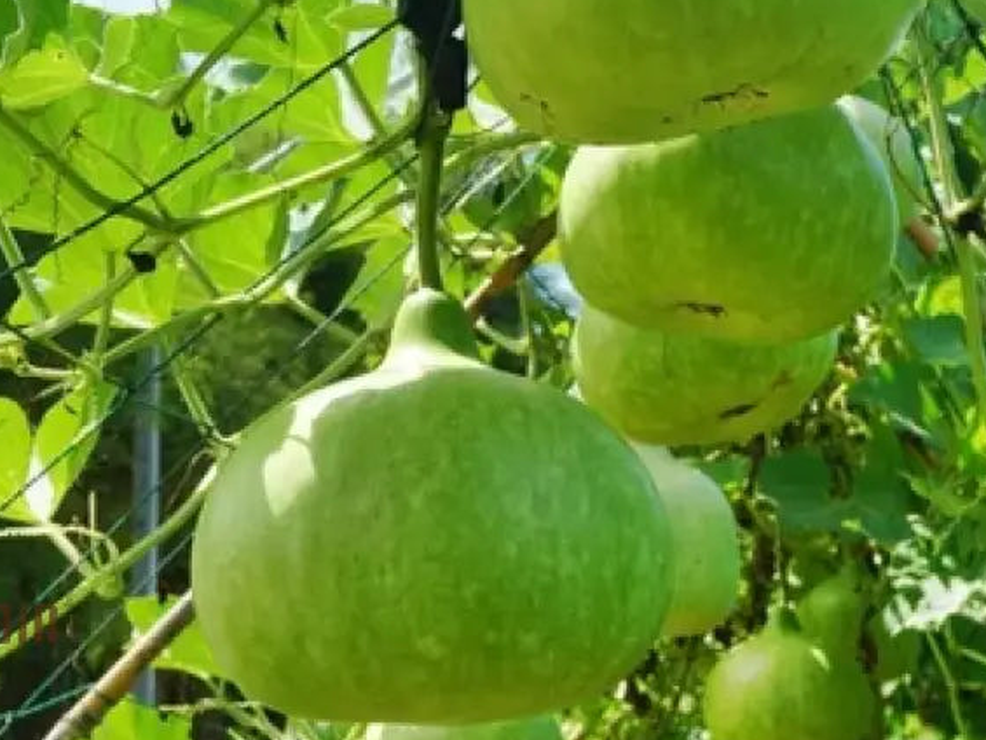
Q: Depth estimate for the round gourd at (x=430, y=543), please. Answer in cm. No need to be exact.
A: 101cm
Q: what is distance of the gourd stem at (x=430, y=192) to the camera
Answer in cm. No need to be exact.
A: 108cm
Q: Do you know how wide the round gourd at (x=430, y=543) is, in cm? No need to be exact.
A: 19cm
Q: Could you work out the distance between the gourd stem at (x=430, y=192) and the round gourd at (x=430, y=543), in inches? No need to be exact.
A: 6in
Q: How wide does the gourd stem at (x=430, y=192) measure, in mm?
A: 10mm
